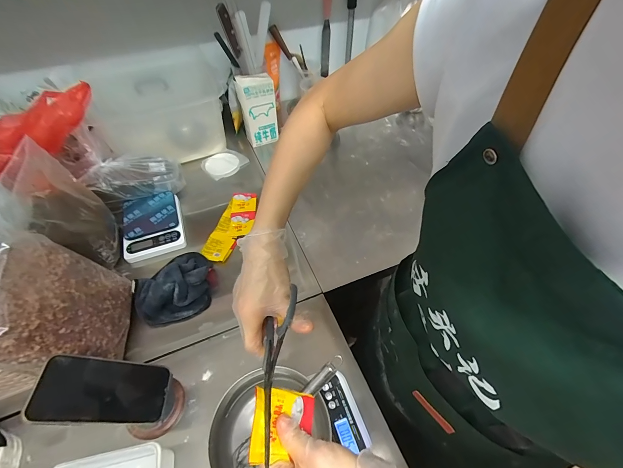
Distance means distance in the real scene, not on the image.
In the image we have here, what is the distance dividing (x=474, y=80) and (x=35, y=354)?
61.3 centimetres

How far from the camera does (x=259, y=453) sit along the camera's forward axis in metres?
0.272

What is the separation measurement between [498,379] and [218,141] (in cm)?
86.8

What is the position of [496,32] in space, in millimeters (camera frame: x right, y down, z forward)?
(127, -139, 201)

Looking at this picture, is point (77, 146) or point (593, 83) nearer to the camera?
point (593, 83)

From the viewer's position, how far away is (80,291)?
47.8 centimetres

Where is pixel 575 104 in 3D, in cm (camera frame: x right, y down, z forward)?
(15.8, -7.7, 17.4)

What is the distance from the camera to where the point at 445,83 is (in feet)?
0.790

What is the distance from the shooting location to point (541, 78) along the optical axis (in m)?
0.190

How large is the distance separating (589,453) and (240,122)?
1031 mm

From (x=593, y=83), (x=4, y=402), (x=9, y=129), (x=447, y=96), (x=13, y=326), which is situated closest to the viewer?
(x=593, y=83)

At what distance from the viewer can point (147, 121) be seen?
0.862m

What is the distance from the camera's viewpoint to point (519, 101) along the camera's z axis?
0.202 meters

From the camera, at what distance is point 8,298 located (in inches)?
16.23

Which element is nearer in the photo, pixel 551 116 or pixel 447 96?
pixel 551 116

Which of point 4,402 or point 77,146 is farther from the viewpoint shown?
point 77,146

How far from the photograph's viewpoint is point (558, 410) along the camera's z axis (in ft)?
0.691

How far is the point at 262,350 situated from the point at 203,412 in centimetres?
26.0

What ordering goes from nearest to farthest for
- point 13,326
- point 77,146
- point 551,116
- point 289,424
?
1. point 551,116
2. point 289,424
3. point 13,326
4. point 77,146

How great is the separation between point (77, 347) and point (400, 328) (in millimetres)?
501

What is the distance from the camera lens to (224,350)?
0.557 meters

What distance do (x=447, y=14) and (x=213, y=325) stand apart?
588 millimetres

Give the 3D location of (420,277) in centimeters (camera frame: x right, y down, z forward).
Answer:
(11.7, 4.7, 31.4)
